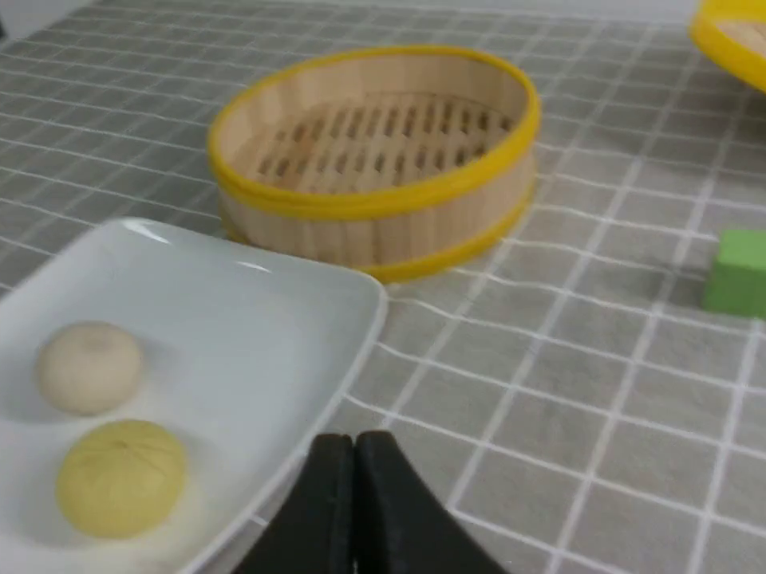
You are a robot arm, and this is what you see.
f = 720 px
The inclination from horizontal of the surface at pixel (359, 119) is 4 deg.
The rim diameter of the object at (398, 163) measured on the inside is 0.22 m.
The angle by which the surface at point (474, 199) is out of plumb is 3 deg.
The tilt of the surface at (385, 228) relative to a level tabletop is 86 deg.
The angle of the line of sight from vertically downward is 52 deg.
